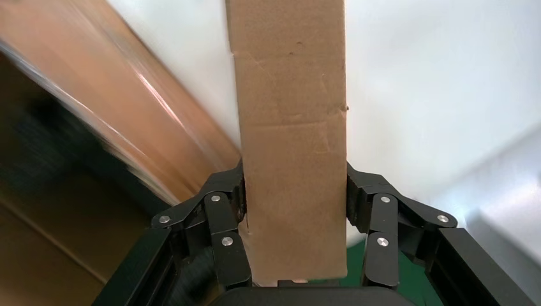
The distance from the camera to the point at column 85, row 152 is 377 millimetres.
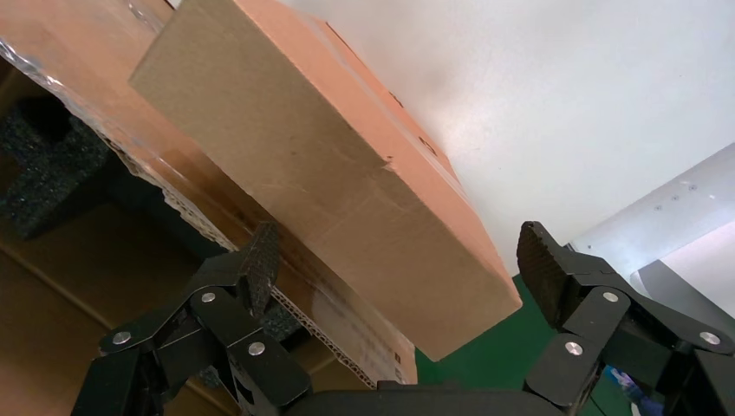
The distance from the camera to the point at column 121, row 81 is 206 millimetres.
